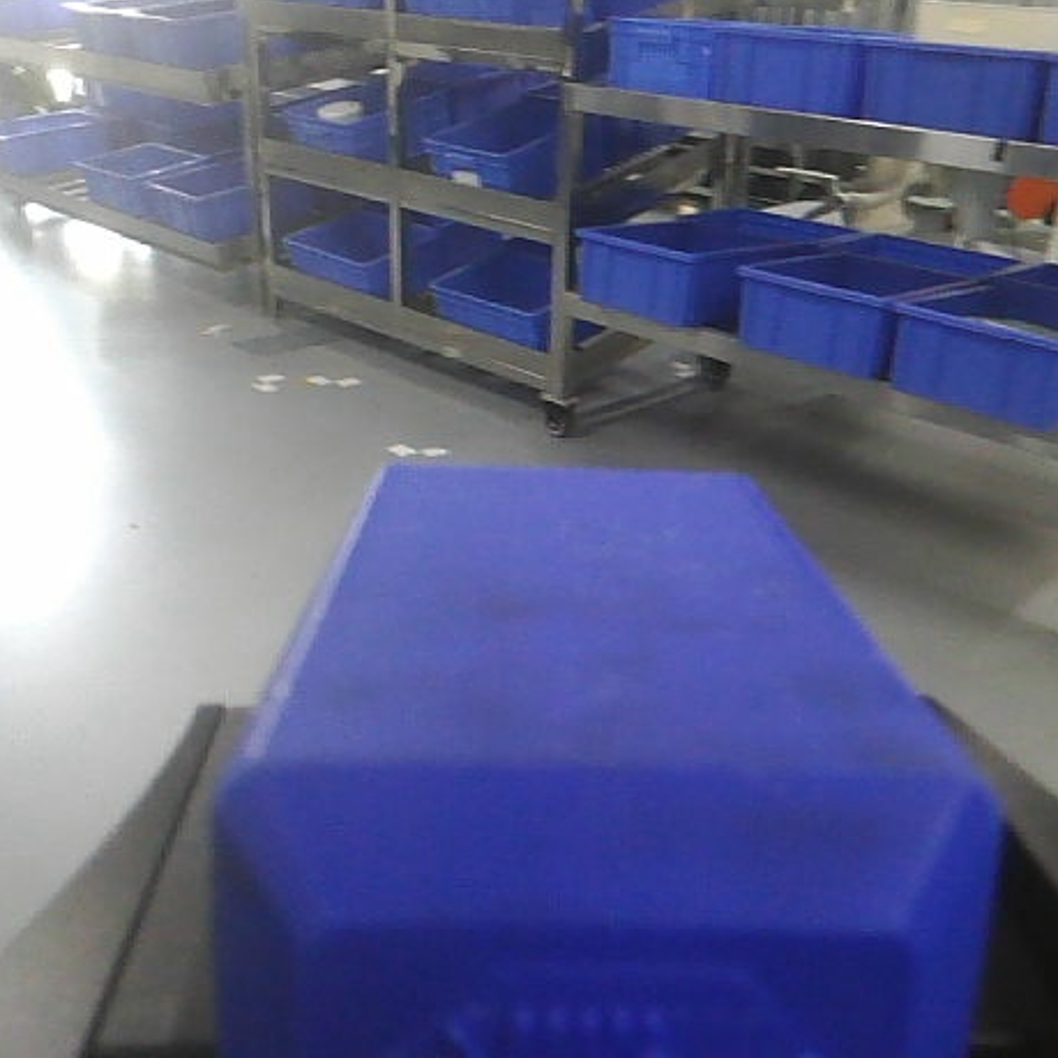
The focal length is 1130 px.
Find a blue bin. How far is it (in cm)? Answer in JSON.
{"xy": [635, 805], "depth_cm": 7.2}
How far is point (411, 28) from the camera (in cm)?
295.3
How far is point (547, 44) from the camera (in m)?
2.65
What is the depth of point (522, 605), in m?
0.10
